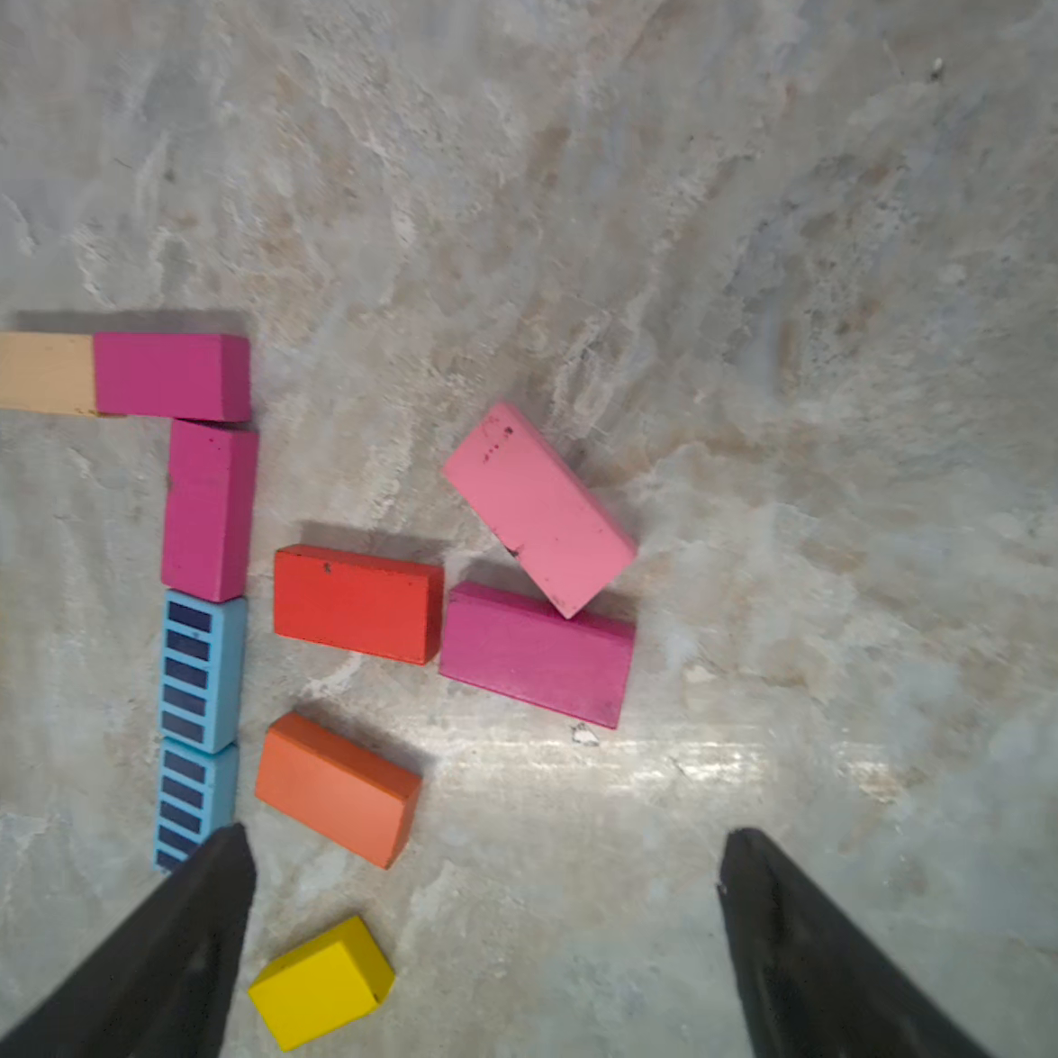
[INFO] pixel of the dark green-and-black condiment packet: not in the image
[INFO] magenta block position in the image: (211, 510)
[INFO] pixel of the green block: no green block visible
